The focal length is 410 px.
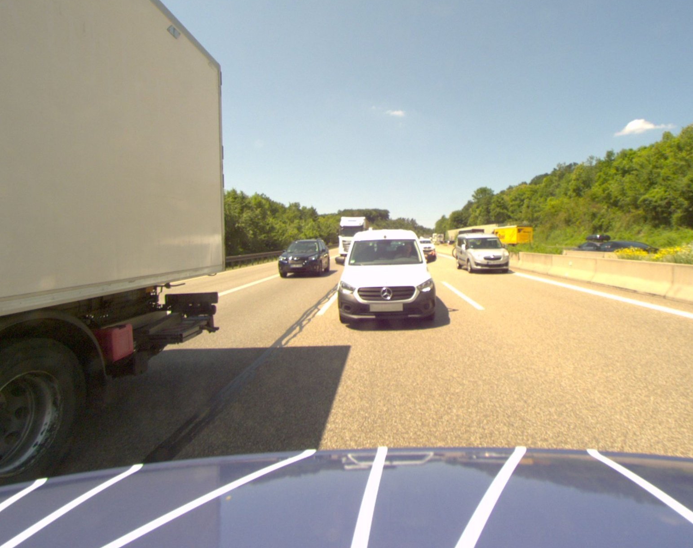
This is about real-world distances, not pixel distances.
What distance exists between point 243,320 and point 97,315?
6.05m

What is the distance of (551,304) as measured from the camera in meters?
9.79

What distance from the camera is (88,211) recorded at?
318 cm

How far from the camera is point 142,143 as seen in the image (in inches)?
150

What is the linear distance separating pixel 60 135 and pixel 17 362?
1604 mm

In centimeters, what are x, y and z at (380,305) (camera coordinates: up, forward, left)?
(-51, 691, -61)

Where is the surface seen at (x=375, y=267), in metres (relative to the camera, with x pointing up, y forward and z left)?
(0.15, 8.51, -0.65)

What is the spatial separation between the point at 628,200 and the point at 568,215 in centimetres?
2379

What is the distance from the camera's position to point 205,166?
201 inches

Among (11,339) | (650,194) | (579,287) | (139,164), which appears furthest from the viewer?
(650,194)

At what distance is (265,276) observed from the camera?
67.9 ft

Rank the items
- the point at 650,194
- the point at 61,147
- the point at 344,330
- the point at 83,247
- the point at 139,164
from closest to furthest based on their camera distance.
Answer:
1. the point at 61,147
2. the point at 83,247
3. the point at 139,164
4. the point at 344,330
5. the point at 650,194

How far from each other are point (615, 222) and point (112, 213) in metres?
68.2

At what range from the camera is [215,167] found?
5.35 metres

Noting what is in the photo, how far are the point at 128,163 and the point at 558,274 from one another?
15151 mm

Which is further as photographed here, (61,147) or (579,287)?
(579,287)

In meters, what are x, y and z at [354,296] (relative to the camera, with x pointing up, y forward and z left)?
(-0.36, 6.98, -0.18)

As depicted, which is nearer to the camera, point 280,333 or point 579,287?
point 280,333

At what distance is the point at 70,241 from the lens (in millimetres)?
3016

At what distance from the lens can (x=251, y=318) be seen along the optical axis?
9521 millimetres

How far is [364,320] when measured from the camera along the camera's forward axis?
7.16m

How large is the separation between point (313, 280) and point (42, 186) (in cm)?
1505

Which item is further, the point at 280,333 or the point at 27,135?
the point at 280,333
